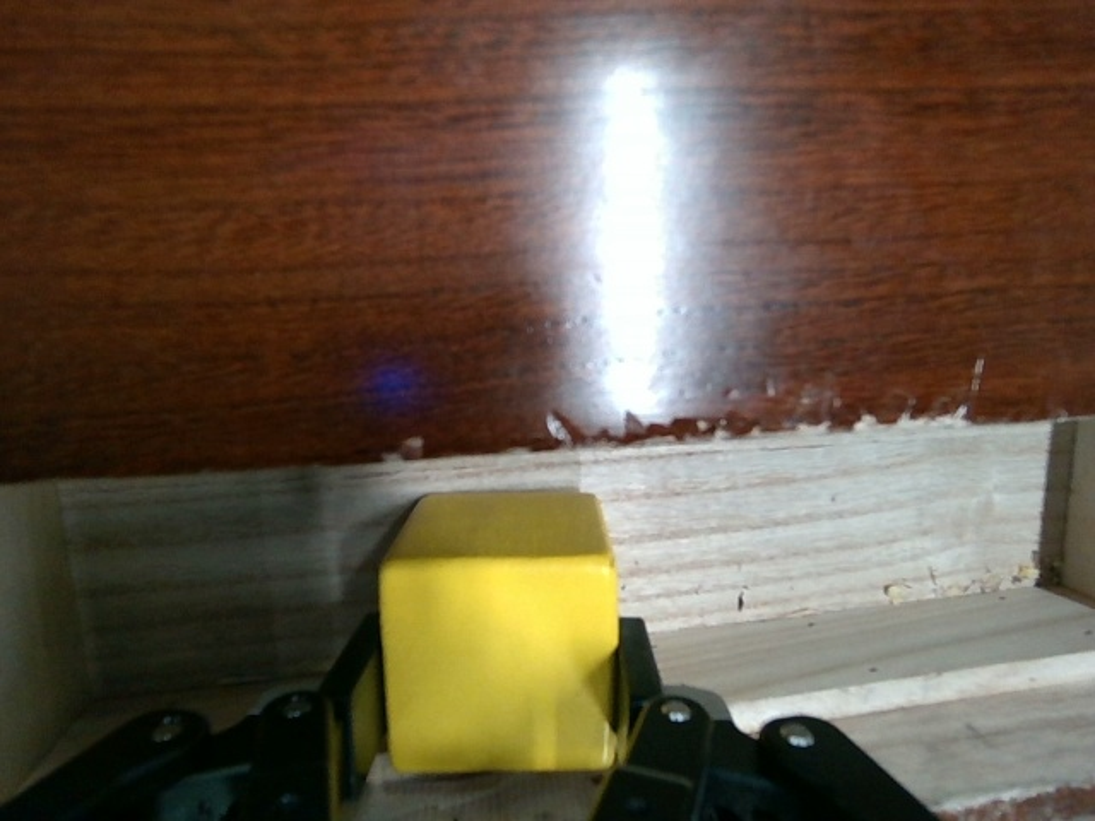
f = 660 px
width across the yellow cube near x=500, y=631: 5 centimetres
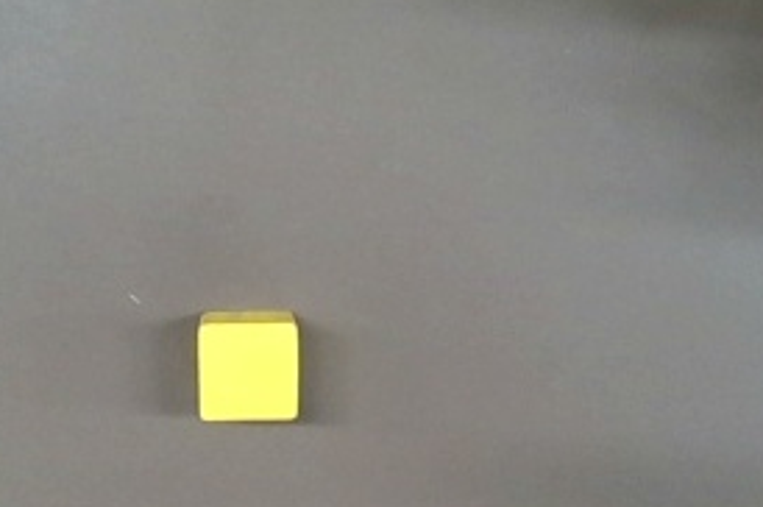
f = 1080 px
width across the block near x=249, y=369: 5 centimetres
